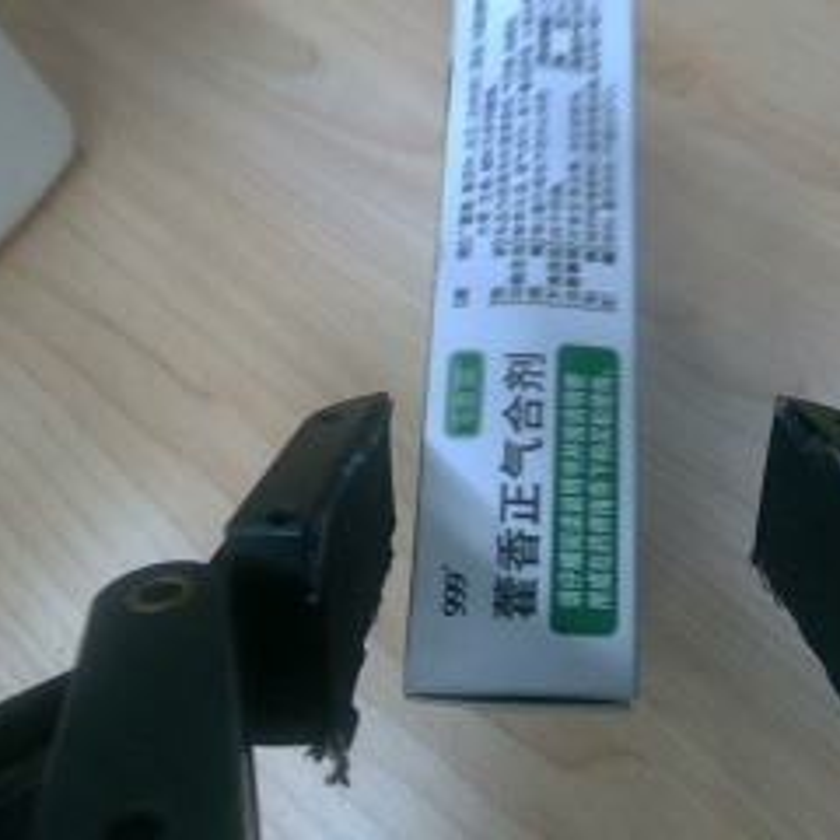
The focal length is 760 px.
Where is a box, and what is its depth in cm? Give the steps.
Location: (523, 638)
Edges: (432, 351), (631, 351)
Apparent span = 631 - 432 = 199 px
Physical span: about 2.6 cm
Distance = focal length * physical span / apparent span = 760 * 2.6 / 199 = 9.9 cm
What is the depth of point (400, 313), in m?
0.202
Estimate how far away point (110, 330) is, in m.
0.203
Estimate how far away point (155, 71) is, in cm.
22.4
